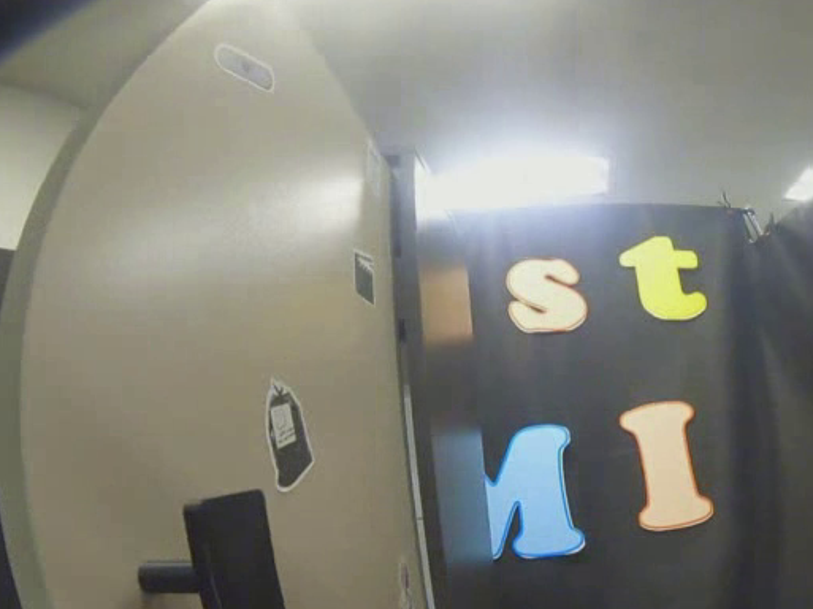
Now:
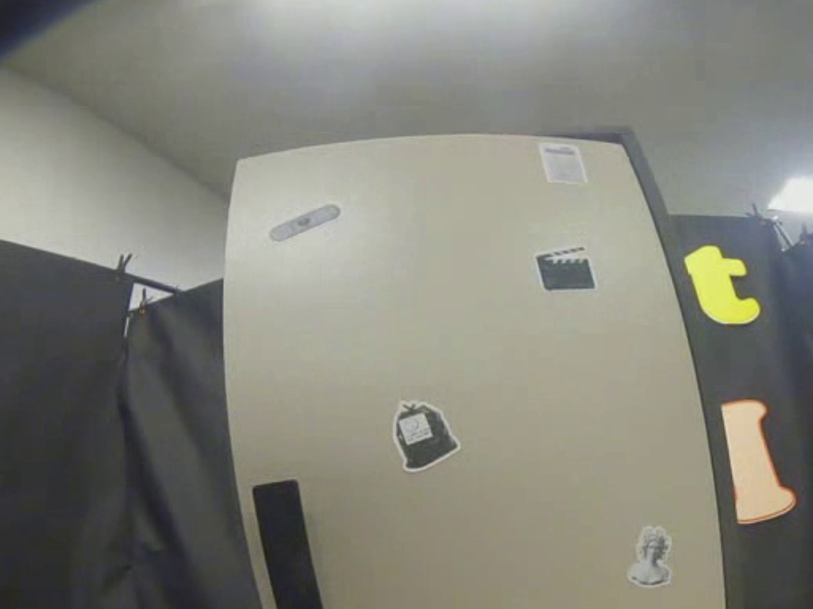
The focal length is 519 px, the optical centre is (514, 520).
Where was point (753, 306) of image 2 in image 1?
[700, 301]
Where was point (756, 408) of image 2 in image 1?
[683, 410]
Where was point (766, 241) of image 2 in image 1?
[730, 231]
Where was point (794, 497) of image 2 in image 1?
[713, 506]
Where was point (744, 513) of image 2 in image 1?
[652, 520]
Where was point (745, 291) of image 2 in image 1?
[693, 284]
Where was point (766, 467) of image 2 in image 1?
[684, 473]
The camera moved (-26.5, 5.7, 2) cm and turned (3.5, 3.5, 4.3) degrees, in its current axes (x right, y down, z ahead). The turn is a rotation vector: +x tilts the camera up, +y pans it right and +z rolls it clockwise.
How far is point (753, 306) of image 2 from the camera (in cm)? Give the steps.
In image 1: (700, 301)
Lens distortion: too large to triangulate
Depth: about 106.1 cm
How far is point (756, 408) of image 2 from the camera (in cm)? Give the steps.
In image 1: (683, 410)
Lens distortion: too large to triangulate
Depth: about 104.0 cm
